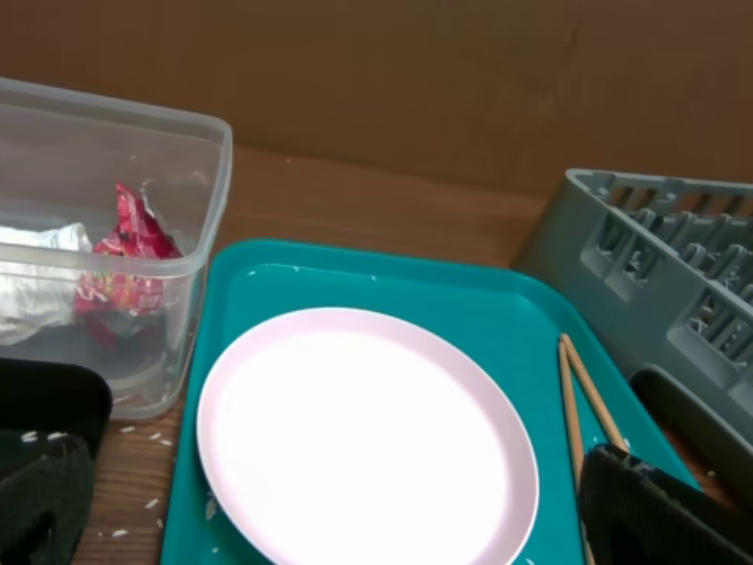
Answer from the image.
<question>How far are the fingers' ends from the plate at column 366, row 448? Give it in inches. Leave out the unit.</question>
<answer>7.8</answer>
<question>Is the red wrapper at a distance of less than 10 inches from the tips of the gripper fingers? True or false?</question>
<answer>True</answer>
